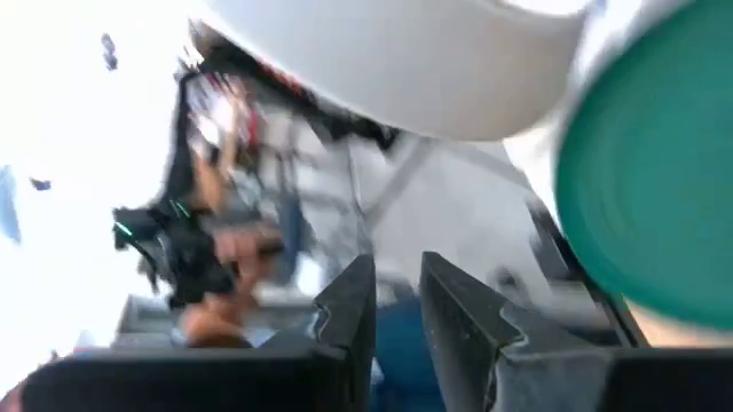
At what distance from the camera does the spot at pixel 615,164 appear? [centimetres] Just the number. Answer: 32.8
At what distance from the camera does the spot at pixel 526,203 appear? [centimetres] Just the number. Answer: 131.7
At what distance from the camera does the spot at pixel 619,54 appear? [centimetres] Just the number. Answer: 32.9
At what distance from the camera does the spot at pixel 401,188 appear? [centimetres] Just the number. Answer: 221.6
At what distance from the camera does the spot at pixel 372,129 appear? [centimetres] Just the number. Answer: 76.5
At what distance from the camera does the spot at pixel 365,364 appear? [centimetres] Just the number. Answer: 8.0
